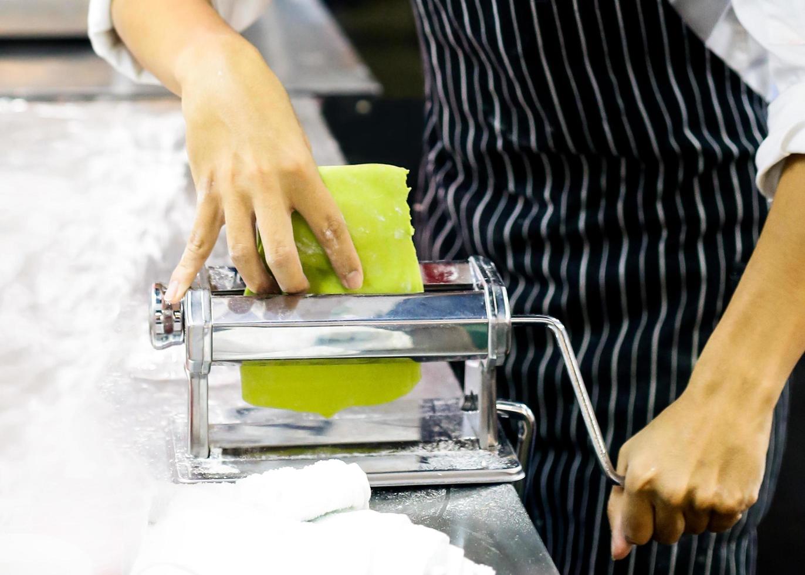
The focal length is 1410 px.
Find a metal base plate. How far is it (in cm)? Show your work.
Position in the image: (354, 438)
Endpoints: (171, 440), (506, 440)
Size in the image = 506 − 171 = 335 px
Physical size ≈ 20.7 cm
Depth = focal length × physical size / size in the image = 1410 × 20.7 / 335 = 87.1 cm
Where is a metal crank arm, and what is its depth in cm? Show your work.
Position in the image: (577, 389)
Endpoints: (542, 317), (621, 484)
Size in the image = √((621 − 542)² + (484 − 317)²) = 185 px
Physical size ≈ 11.3 cm
Depth = focal length × physical size / size in the image = 1410 × 11.3 / 185 = 86.1 cm
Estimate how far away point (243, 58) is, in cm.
91.8
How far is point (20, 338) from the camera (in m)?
1.04
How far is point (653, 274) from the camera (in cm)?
103.2
